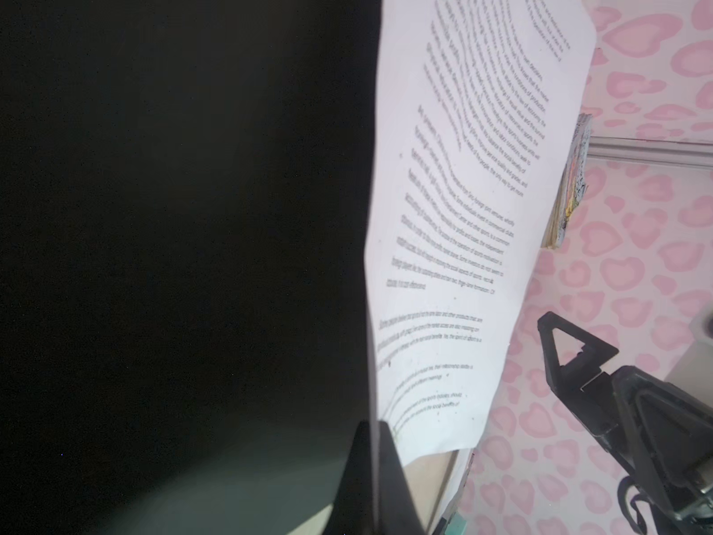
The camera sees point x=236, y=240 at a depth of 68 mm.
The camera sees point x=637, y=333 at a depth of 579 mm.
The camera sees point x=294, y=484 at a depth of 116 mm.
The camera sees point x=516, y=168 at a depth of 172 mm.
